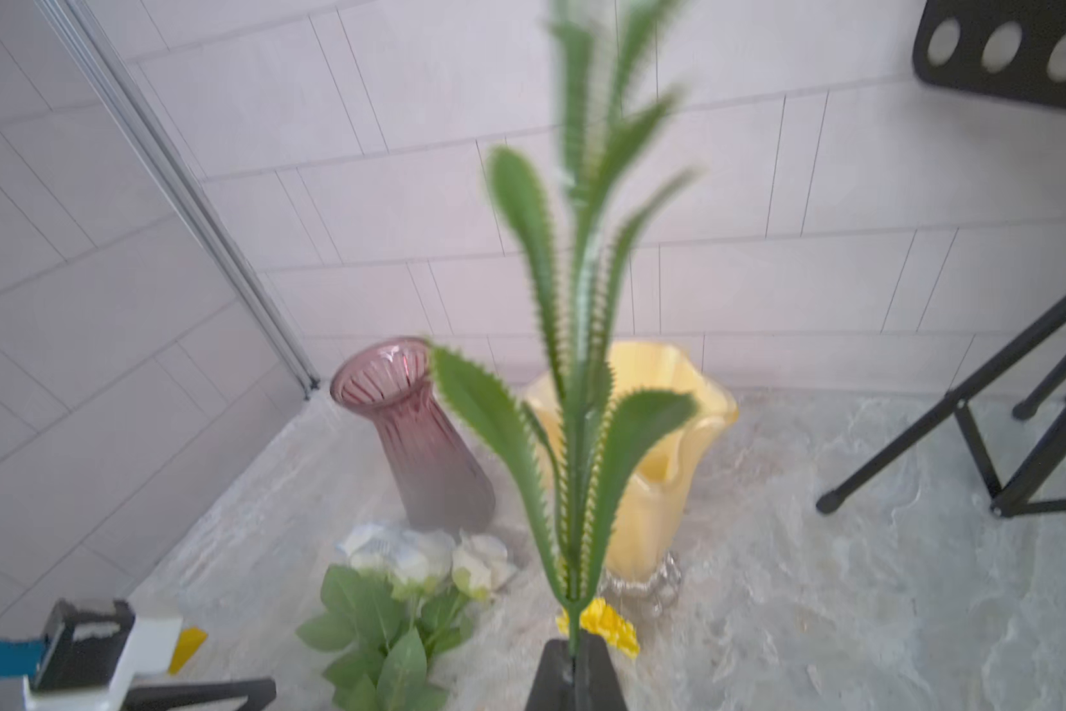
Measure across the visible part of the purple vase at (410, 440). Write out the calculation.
Real size ≈ 21.8 cm
Opposite edges: (368, 348), (454, 533)
Apparent size = √((454 − 368)² + (533 − 348)²) = 204 px
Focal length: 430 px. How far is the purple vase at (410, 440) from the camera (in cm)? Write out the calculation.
Depth = focal length × real size ÷ apparent size = 430 × 21.8 ÷ 204 = 46.0 cm
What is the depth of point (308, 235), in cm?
67.0
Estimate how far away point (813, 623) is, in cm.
38.8
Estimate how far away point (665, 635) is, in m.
0.402
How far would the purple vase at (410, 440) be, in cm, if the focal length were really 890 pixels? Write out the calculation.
Depth = focal length × real size ÷ apparent size = 890 × 21.8 ÷ 204 = 95.1 cm
